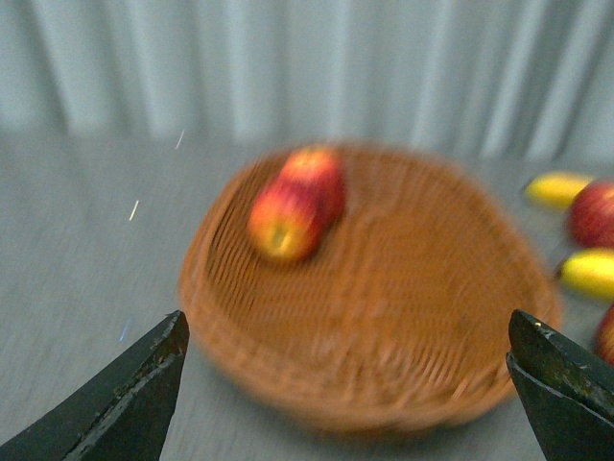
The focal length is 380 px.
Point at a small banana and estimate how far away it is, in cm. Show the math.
Position in the image: (587, 271)
Opposite edges: (585, 250), (585, 293)
Span in the image = 293 - 250 = 43 px
Actual span: about 3.8 cm
Distance from the camera = focal length * actual span / span in the image = 380 * 3.8 / 43 = 33.6 cm
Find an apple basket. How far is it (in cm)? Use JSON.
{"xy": [374, 338], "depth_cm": 26.6}
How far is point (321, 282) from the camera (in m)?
0.32
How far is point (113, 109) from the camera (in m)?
0.69
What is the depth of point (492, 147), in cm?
64.0
